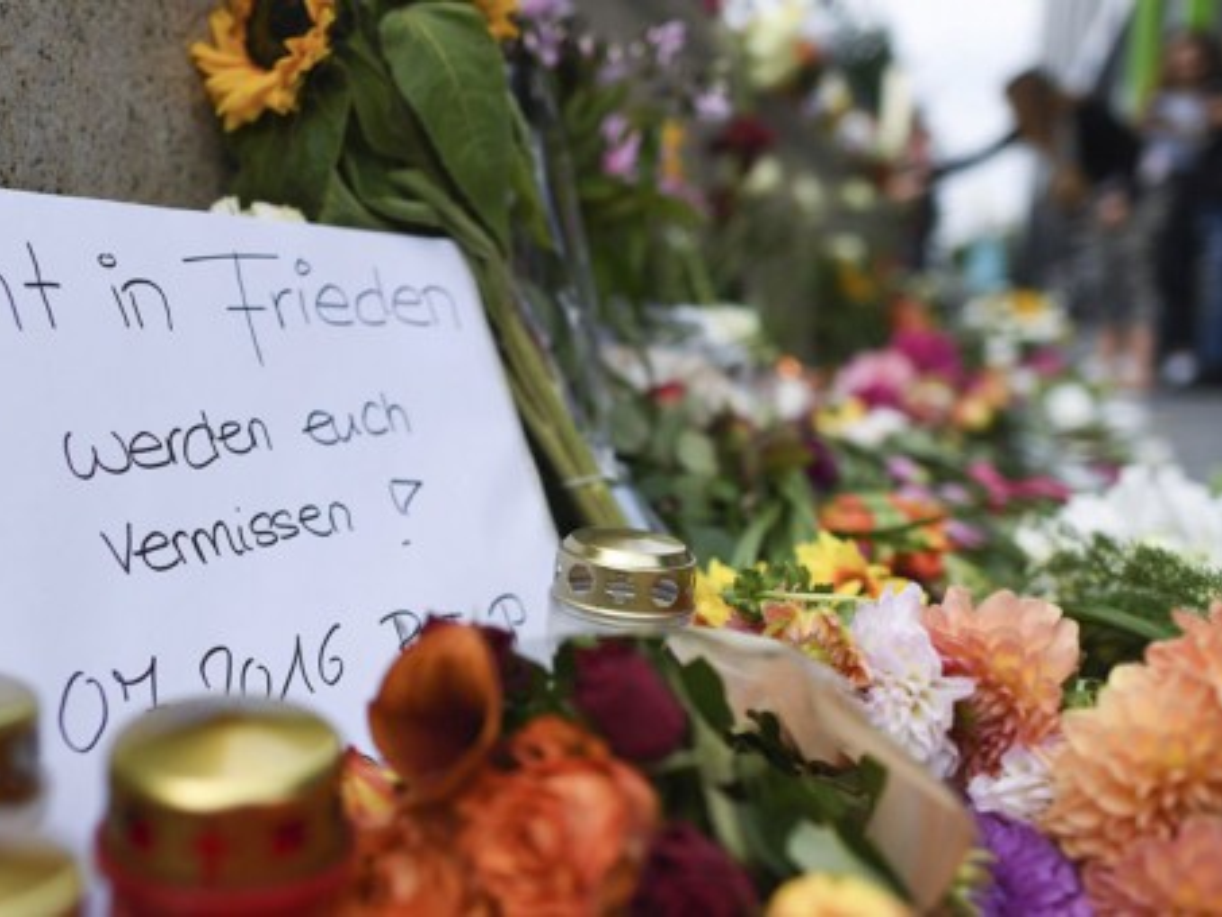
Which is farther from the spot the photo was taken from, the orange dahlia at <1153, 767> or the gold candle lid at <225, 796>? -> The orange dahlia
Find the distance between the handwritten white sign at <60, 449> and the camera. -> 57.9 centimeters
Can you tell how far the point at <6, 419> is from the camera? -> 56.5 centimeters
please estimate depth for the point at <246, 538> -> 63.9 centimeters
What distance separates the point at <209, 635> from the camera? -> 60.4 centimeters
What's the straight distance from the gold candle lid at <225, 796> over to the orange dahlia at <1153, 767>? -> 34.6 centimeters
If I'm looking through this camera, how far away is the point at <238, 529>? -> 63.7 centimeters
